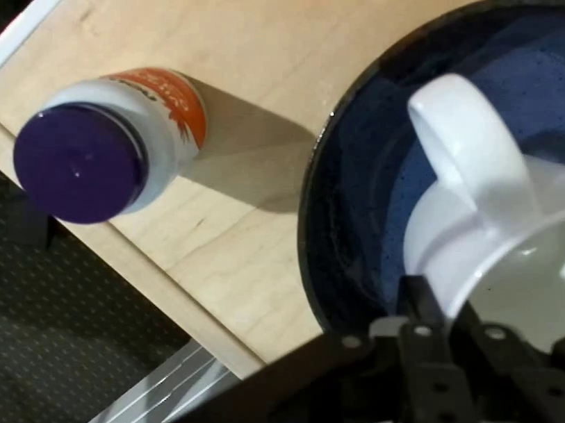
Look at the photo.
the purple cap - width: 4.0 cm.
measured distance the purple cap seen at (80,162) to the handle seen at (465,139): 12.3 cm.
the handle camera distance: 14.7 cm.
